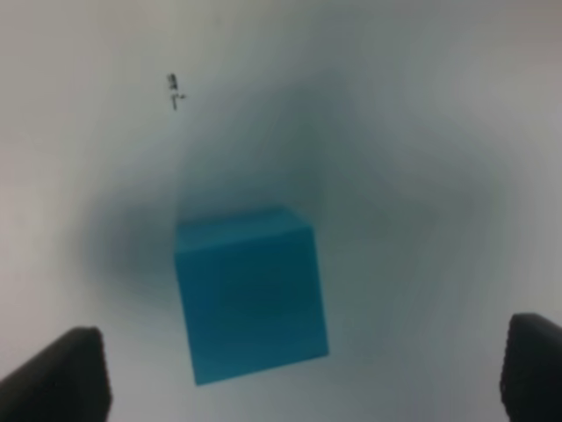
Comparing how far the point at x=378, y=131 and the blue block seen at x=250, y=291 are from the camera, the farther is the point at x=378, y=131.
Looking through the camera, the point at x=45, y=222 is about 0.176 m away.
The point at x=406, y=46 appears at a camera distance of 0.190 m.
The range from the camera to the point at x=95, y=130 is 0.175 m.
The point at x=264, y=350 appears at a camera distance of 0.157 m.
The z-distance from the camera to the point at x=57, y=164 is 0.174 m.
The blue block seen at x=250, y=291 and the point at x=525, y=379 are 0.074 m apart.
